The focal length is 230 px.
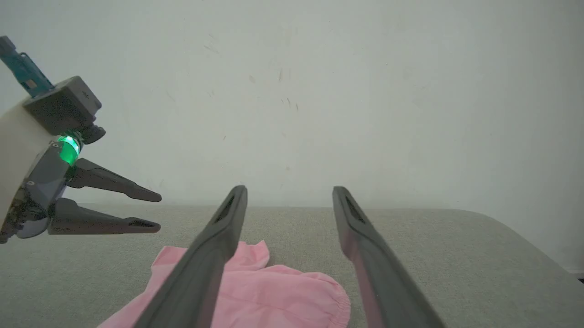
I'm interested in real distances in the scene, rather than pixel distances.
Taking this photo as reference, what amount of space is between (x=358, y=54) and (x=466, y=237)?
374mm

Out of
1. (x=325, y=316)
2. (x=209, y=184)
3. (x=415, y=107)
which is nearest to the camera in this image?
(x=325, y=316)

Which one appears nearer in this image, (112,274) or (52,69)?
(112,274)

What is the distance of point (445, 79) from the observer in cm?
45.0

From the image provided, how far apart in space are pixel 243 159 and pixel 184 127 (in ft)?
0.520

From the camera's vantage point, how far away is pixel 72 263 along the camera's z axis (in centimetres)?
31.1

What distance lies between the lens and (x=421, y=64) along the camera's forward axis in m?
0.443

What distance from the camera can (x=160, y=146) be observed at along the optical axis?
562mm

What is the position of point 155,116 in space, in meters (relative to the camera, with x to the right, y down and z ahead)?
(-0.319, -0.109, 0.530)

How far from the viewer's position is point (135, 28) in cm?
45.6

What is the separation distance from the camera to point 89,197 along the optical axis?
65.5 centimetres

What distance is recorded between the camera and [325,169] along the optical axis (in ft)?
1.785

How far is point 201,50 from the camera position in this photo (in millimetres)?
460

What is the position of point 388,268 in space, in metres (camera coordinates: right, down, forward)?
(0.028, 0.031, 0.065)

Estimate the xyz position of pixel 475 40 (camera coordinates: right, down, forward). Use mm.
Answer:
(355, -237, 420)

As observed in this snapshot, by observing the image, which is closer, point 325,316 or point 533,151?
point 325,316

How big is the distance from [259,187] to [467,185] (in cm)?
50.6

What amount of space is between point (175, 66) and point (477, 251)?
63.4cm

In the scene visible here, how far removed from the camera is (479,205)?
552 mm

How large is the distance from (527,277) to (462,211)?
0.174 m

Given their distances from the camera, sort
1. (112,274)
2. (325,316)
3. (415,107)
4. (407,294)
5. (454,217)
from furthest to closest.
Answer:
(415,107), (454,217), (112,274), (325,316), (407,294)

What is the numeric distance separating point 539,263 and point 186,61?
0.687 meters

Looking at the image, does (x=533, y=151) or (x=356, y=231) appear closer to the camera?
(x=356, y=231)
